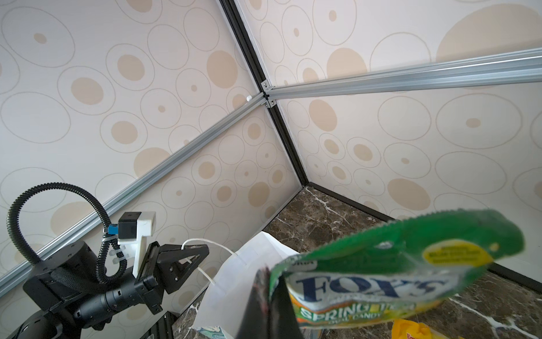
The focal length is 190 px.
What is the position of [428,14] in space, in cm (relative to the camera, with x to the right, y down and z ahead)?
(23.6, -21.8, 29.0)

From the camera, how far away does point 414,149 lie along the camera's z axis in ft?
1.453

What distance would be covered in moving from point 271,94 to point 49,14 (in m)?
0.547

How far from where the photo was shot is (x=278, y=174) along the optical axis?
865mm

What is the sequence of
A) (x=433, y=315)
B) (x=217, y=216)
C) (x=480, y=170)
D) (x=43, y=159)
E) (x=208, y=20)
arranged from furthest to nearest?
(x=217, y=216) → (x=208, y=20) → (x=43, y=159) → (x=433, y=315) → (x=480, y=170)

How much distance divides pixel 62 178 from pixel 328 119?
2.361ft

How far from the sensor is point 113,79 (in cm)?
48.8

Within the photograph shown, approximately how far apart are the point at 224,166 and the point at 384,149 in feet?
1.679

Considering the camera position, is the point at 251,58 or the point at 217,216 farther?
the point at 217,216

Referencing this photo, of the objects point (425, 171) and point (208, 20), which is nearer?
point (425, 171)

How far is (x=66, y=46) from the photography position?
43.2 cm

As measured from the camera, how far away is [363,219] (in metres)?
0.647

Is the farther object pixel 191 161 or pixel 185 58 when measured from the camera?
pixel 191 161

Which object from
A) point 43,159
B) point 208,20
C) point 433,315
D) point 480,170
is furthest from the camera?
point 208,20

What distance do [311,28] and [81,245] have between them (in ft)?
1.918

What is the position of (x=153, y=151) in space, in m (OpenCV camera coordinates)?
(-0.350, -0.052, 0.574)

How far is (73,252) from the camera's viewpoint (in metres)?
0.281

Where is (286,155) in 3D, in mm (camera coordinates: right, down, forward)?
(71, -58, 866)

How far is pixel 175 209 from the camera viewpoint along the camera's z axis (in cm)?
64.9

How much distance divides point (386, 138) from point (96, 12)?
0.745m

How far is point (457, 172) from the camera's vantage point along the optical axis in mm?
406

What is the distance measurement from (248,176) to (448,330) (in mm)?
654

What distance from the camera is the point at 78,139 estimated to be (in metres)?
0.476
